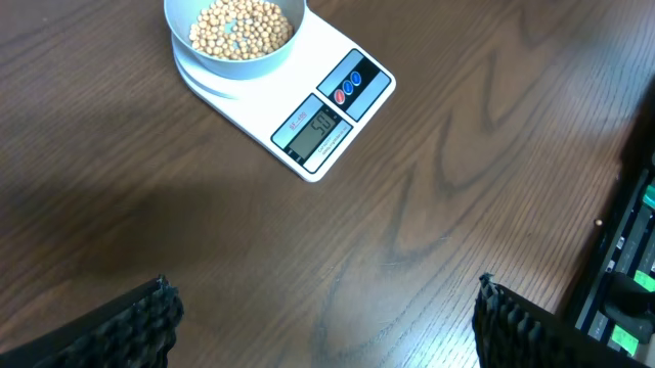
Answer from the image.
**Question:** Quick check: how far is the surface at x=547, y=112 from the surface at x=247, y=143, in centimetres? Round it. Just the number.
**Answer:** 35

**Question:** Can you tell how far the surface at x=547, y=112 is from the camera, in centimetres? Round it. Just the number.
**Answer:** 40

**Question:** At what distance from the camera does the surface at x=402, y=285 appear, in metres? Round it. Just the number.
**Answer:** 0.32

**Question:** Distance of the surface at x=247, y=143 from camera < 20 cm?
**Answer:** no

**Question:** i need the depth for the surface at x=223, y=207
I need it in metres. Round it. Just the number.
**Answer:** 0.32

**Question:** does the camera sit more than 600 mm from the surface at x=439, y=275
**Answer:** no

